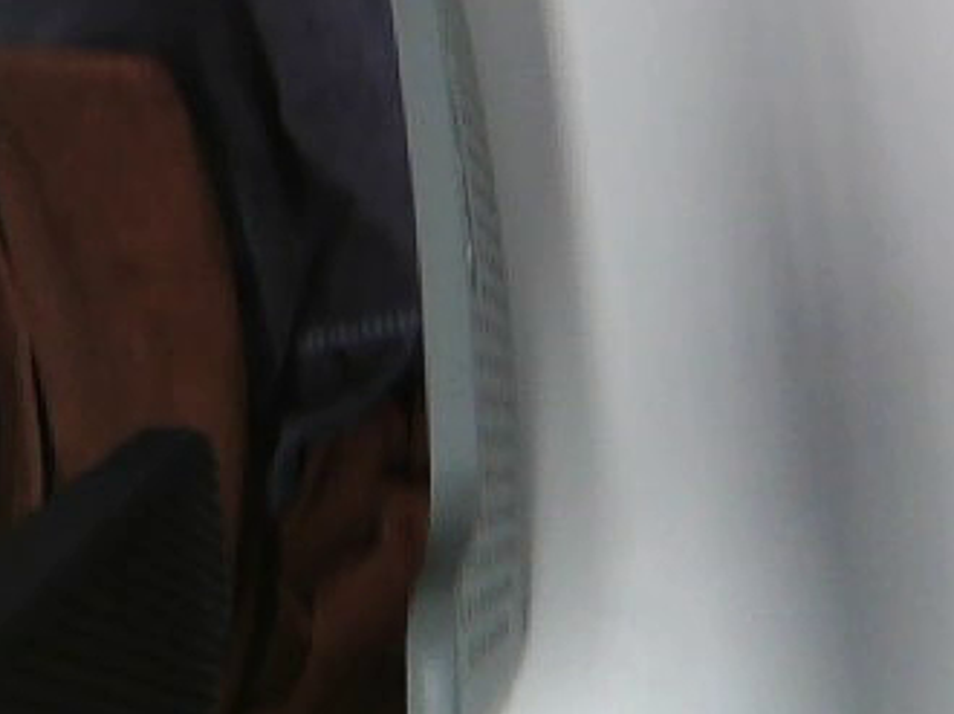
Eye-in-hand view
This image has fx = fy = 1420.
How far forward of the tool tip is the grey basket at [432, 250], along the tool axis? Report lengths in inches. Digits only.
7.0
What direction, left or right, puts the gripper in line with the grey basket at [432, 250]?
left
